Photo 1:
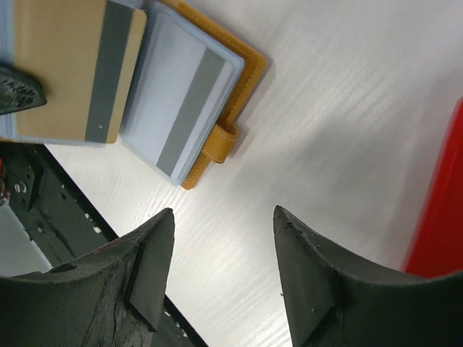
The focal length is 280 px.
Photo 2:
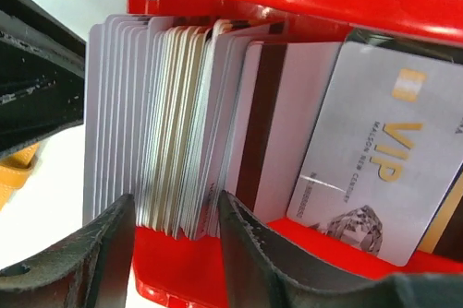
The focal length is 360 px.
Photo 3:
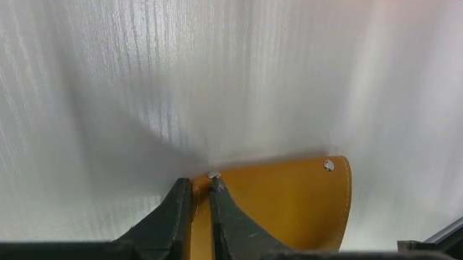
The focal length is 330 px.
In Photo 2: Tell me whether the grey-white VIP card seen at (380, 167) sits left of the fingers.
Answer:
No.
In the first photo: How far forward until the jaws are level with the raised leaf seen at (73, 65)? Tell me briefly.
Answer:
Something like 2.3 in.
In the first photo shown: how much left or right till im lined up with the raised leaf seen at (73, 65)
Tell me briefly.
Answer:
Just about 3.1 in to the left.
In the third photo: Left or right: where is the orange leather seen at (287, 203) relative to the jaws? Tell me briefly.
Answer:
Hmm, right.
